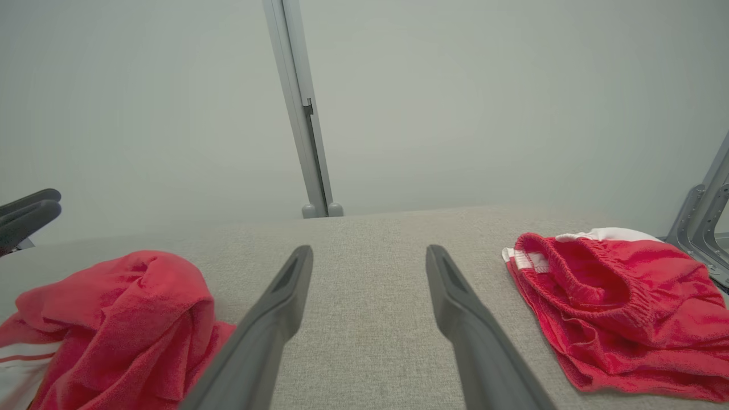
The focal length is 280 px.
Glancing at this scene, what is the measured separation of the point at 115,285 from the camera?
0.180 m

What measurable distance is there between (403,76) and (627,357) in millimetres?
603

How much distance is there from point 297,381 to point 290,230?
0.239m

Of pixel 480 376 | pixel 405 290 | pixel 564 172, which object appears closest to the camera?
pixel 480 376

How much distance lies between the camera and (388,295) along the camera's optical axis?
0.269 metres

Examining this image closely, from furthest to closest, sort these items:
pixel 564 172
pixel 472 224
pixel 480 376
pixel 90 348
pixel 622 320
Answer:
1. pixel 564 172
2. pixel 472 224
3. pixel 622 320
4. pixel 90 348
5. pixel 480 376

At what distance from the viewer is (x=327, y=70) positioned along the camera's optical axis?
0.608 metres

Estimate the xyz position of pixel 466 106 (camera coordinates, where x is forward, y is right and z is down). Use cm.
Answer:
(63.1, 23.6, -27.3)

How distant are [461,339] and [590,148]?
818 millimetres

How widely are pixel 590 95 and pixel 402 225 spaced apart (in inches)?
22.59

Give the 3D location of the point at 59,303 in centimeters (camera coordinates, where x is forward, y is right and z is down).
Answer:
(18.1, -20.5, 5.2)

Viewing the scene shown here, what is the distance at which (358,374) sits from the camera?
0.204 m

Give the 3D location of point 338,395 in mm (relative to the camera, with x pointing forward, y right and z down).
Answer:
(192, -17, 117)

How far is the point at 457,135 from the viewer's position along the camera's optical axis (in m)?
0.666

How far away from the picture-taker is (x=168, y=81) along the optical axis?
63.4 centimetres

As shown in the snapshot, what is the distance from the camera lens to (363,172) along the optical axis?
0.726 meters

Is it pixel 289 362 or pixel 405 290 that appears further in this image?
pixel 405 290

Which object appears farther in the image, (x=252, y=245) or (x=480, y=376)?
(x=252, y=245)

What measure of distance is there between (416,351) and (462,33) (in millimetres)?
620

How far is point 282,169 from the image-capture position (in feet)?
2.415

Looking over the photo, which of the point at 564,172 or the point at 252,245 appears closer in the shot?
the point at 252,245

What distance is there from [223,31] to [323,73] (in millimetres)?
223

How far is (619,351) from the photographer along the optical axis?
187mm
